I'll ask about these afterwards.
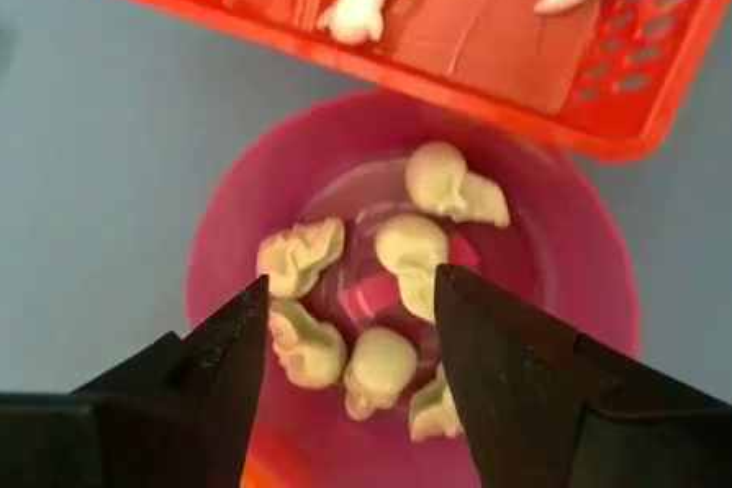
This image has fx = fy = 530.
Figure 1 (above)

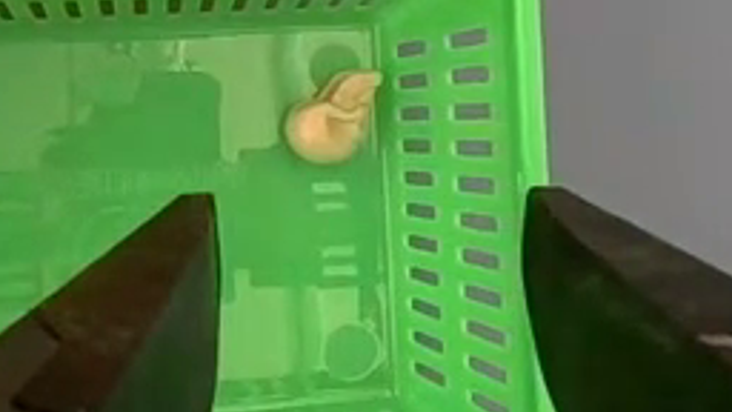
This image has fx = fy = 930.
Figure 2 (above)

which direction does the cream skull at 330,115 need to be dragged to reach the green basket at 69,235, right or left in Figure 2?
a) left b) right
a) left
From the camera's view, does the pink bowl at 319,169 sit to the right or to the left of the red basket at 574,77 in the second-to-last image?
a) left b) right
a) left
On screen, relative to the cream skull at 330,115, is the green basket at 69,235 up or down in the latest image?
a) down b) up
a) down
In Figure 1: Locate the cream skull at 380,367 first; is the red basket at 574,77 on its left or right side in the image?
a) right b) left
a) right
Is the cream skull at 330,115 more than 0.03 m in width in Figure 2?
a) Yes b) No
b) No
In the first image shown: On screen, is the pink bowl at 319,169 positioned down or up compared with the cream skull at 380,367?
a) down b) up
b) up
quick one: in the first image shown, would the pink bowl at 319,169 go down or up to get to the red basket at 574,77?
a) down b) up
b) up
